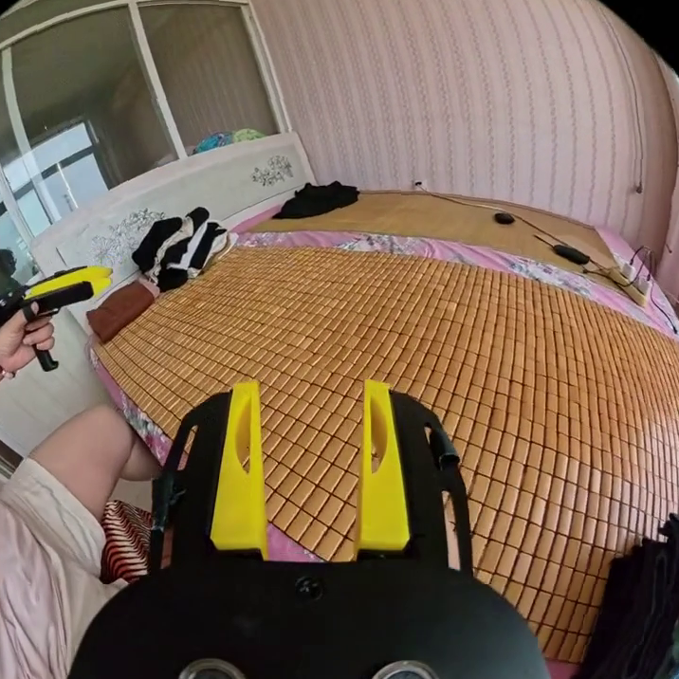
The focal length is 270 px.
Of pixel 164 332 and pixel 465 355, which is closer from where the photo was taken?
pixel 465 355

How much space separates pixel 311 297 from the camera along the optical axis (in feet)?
2.723

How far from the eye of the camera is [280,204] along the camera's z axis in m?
1.916

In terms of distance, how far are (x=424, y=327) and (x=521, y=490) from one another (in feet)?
1.373

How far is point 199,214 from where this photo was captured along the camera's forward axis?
116.4cm

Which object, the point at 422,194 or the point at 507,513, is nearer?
the point at 507,513

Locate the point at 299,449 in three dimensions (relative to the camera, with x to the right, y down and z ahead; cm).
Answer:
(-7.0, 19.2, 43.7)

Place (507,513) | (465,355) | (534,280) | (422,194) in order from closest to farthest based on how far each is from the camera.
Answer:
(507,513), (465,355), (534,280), (422,194)

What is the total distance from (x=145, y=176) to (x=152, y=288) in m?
0.709

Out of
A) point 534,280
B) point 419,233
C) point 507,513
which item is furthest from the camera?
point 419,233

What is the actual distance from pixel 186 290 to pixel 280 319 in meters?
0.646

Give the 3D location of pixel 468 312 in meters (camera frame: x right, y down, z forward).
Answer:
(0.343, -0.079, 0.671)

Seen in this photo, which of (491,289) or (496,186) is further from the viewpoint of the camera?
(496,186)

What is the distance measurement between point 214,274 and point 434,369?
3.510 feet

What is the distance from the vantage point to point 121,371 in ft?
2.355

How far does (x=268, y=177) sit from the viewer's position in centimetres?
179.3

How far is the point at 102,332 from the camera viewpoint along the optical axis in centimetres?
89.9

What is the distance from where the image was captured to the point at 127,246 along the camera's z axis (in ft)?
3.695

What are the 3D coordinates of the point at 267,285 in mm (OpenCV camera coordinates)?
(-257, -200, 946)

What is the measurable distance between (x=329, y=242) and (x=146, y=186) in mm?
1102

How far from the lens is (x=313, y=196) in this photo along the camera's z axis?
1752 millimetres

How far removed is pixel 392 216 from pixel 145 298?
1.314 m

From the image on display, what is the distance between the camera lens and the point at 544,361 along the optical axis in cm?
51.0
